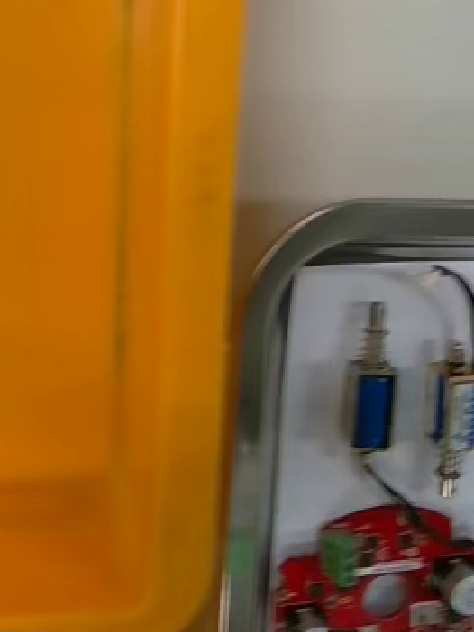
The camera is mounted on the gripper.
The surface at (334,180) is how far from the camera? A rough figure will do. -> 24 cm
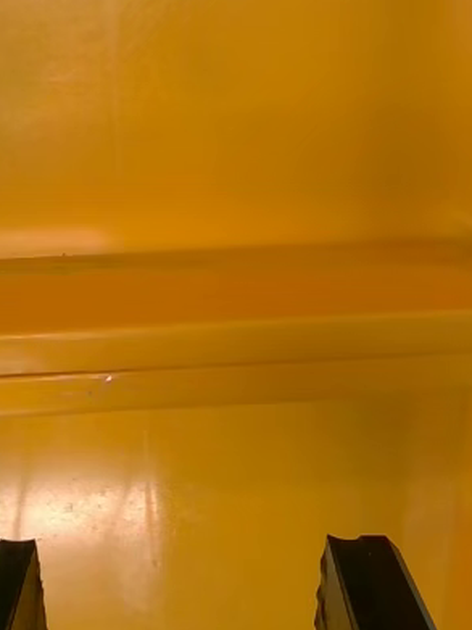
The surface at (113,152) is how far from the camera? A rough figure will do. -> 24 cm
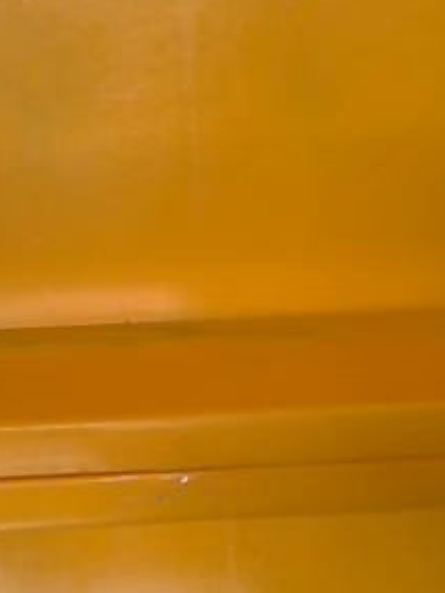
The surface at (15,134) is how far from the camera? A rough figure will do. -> 25 cm
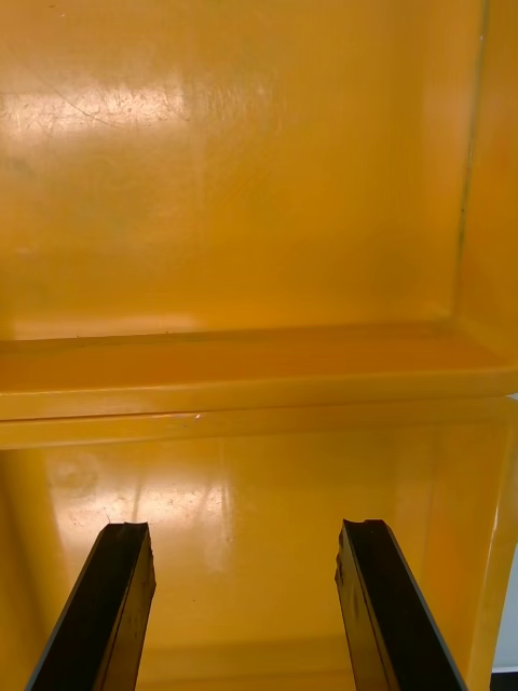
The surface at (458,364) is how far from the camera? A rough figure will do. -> 21 cm
